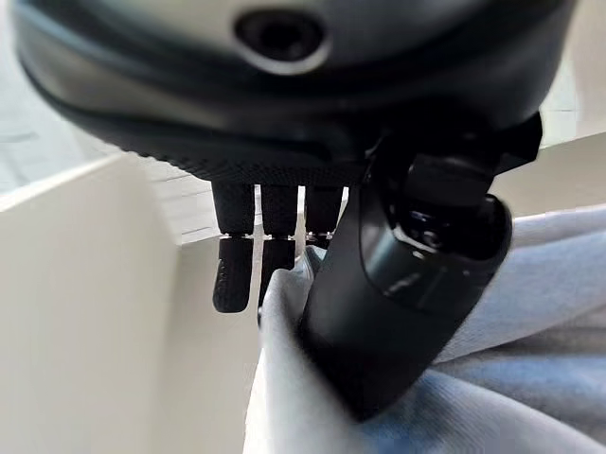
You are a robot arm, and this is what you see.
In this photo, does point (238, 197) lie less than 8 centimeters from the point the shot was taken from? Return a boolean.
false

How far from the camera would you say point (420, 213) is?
About 6.4 centimeters.

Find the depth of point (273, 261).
Roughly 15.1 centimeters from the viewpoint.

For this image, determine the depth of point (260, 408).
I'd estimate 7.5 centimeters.

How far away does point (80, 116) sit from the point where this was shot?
That's 5.9 centimeters.

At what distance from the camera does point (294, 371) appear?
7.8 centimeters, roughly.

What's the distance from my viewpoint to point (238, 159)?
7.2 centimeters.

